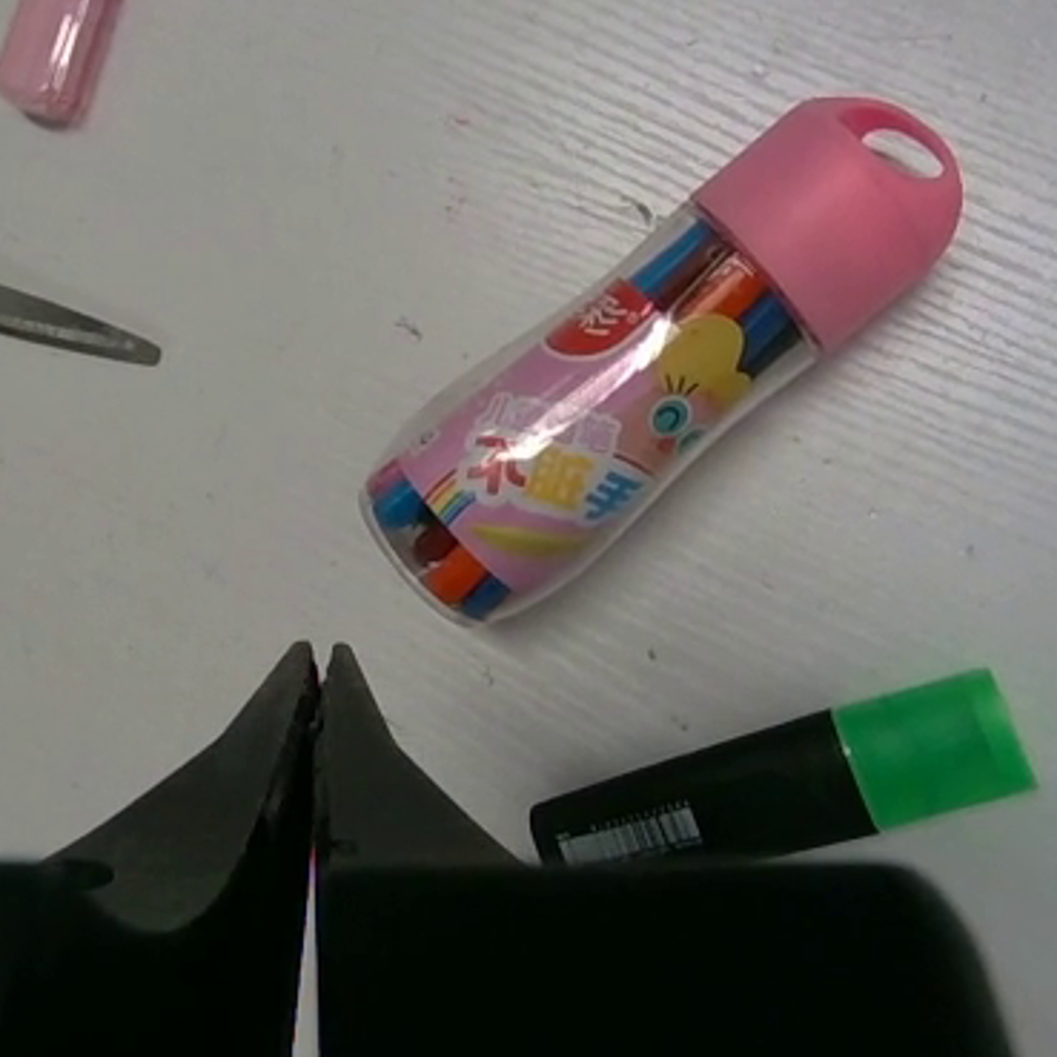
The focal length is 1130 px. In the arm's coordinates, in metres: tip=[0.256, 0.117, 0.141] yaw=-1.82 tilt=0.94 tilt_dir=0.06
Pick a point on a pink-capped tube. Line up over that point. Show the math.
Pink-capped tube: pixel (52, 55)
Where the gripper would land: (520, 616)
Gap right in the image ≈ -0.137 m
Gap up in the image ≈ 0.148 m
Image right, in the arm's axes = (cos(yaw), sin(yaw)) = (cos(-1.82), sin(-1.82)) = (-0.247, -0.969)
Image up, in the arm's axes = (-sin(yaw), cos(yaw)) = (0.969, -0.247)
Move = gap right * image right + gap up * image up = -0.137 * (-0.247, -0.969) + 0.148 * (0.969, -0.247) = (0.177, 0.096) m
New position = tip + move = (0.256, 0.117) + (0.177, 0.096) = (0.433, 0.213) m
Distance to move = sqrt(0.177^2 + 0.096^2) = 0.201 m
Already lined up (within 0.02 m)? 0.201 >= 0.02, so no
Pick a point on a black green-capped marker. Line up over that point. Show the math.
Black green-capped marker: pixel (866, 769)
Where the gripper would land: (520, 616)
Gap right in the image ≈ 0.070 m
Gap up in the image ≈ -0.031 m
Image right, in the arm's axes = (cos(yaw), sin(yaw)) = (cos(-1.82), sin(-1.82)) = (-0.247, -0.969)
Image up, in the arm's axes = (-sin(yaw), cos(yaw)) = (0.969, -0.247)
Move = gap right * image right + gap up * image up = 0.070 * (-0.247, -0.969) + (-0.031) * (0.969, -0.247) = (-0.047, -0.060) m
New position = tip + move = (0.256, 0.117) + (-0.047, -0.060) = (0.209, 0.057) m
Distance to move = sqrt((-0.047)^2 + (-0.060)^2) = 0.076 m
Already lined up (within 0.02 m)? 0.076 >= 0.02, so no
